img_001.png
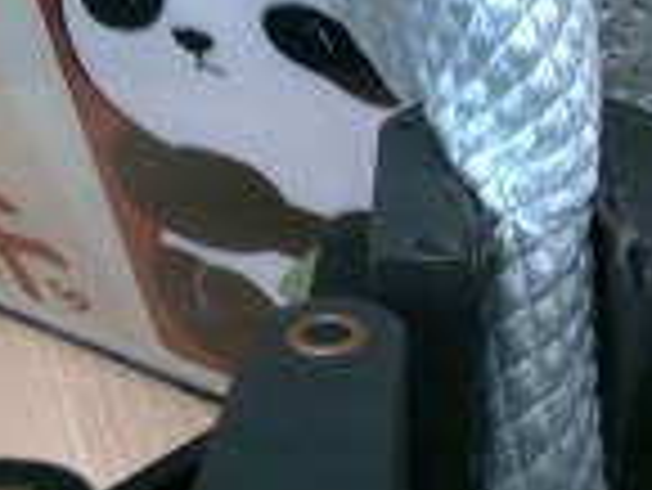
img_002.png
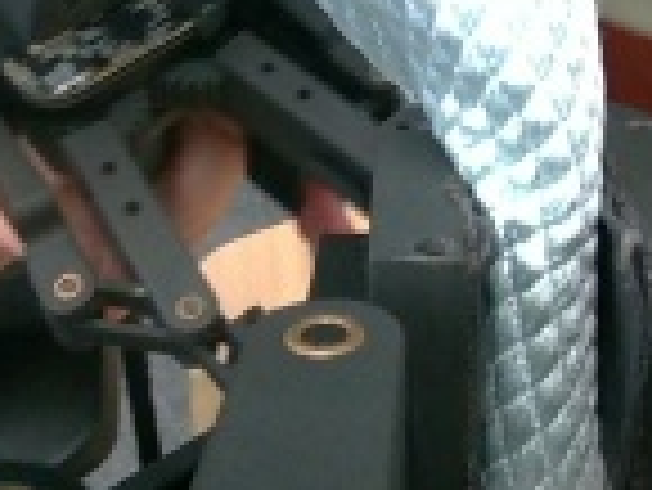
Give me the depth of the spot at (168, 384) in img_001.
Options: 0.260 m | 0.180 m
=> 0.260 m
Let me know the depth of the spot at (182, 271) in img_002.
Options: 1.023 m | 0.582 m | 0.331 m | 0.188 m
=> 0.188 m
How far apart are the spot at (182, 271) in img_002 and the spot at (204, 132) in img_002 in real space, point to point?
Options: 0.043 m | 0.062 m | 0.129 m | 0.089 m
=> 0.062 m
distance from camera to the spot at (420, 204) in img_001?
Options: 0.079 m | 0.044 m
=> 0.079 m
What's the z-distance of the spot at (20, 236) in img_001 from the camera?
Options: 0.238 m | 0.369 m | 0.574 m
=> 0.238 m
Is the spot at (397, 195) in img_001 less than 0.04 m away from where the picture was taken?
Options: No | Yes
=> No
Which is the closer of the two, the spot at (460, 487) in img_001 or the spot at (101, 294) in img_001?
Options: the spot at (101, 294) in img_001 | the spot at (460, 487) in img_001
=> the spot at (460, 487) in img_001
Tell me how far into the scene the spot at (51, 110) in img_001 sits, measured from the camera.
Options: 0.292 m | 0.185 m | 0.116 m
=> 0.185 m
